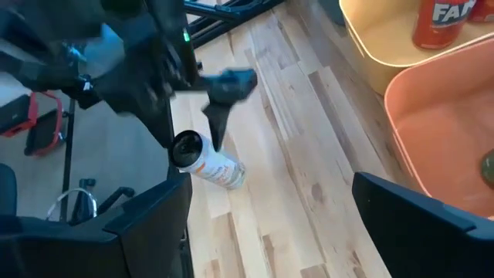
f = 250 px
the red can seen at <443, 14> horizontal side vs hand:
Right.
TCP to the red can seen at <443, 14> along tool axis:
0.29 metres.
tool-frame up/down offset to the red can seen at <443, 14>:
Up: 0.10 metres.
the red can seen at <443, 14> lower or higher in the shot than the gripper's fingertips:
Higher.
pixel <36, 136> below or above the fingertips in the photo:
Above.
